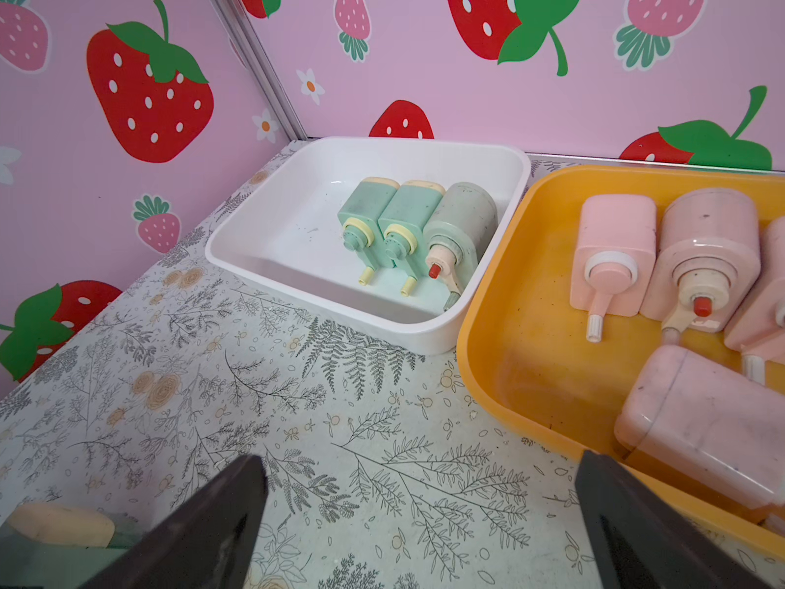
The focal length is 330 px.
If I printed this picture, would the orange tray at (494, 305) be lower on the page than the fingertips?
no
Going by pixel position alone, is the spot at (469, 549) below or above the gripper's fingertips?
below
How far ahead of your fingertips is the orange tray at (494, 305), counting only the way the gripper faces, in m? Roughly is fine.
~0.18m
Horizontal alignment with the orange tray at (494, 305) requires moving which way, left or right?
right
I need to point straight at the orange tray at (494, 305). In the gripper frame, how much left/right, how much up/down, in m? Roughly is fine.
right by 0.06m and down by 0.05m
